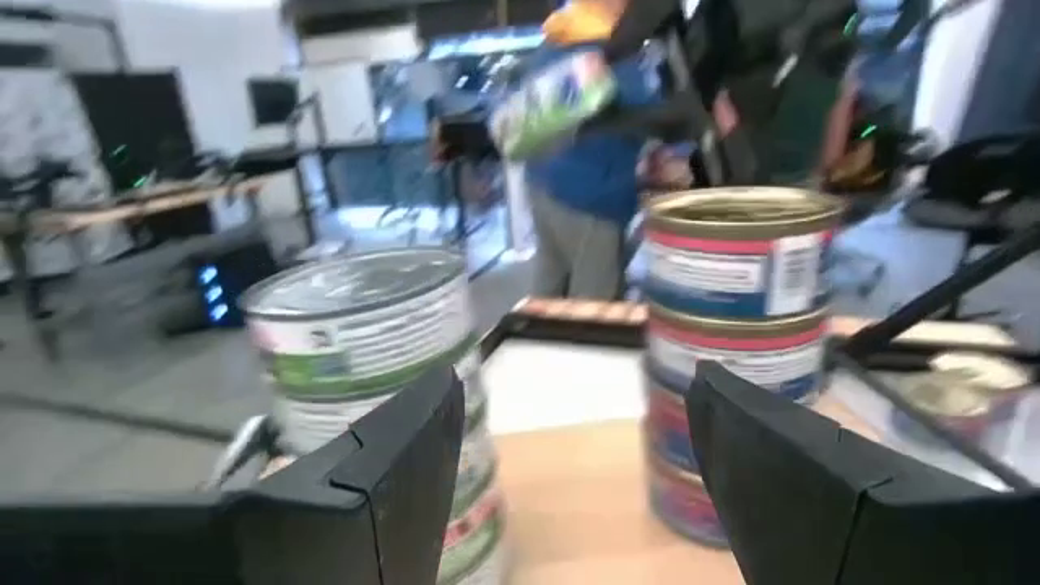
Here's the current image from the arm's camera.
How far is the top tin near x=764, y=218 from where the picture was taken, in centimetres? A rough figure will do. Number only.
21
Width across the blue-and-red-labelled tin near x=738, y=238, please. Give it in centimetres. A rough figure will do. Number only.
7
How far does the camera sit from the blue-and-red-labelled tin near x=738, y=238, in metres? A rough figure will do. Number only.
0.20
